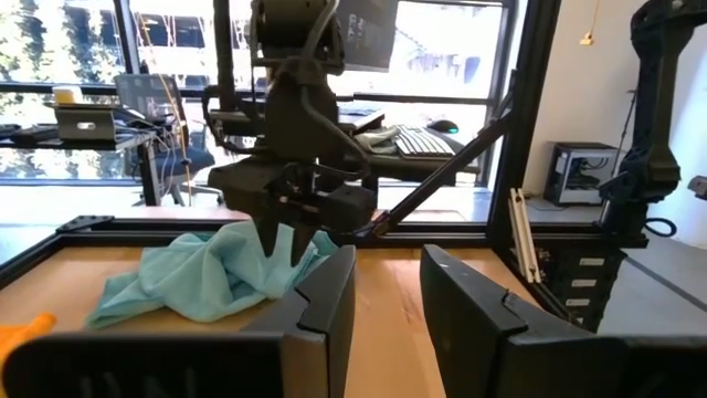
How far does the TCP still need to travel forward to reach the level of the blue towel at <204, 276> (centimeters)?
27.7
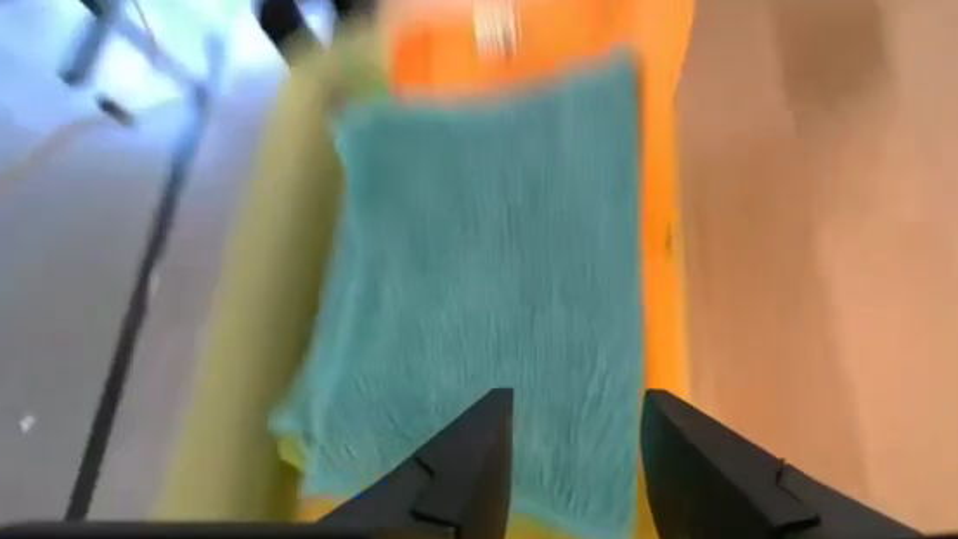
How far does the TCP still need to travel forward to reach the level of the blue towel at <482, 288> (centimeters)?
10.6
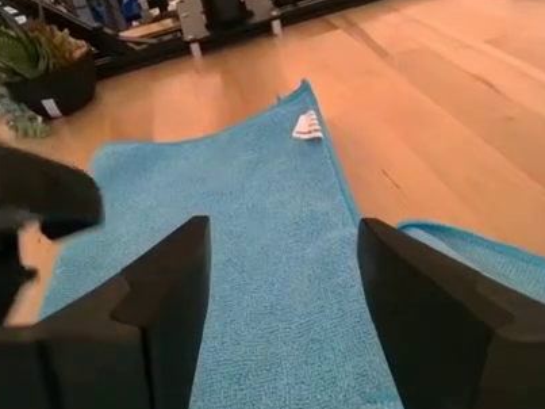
How far does the TCP still need to travel forward to reach the level of the white label at <49, 104> (centimeters)?
37.5
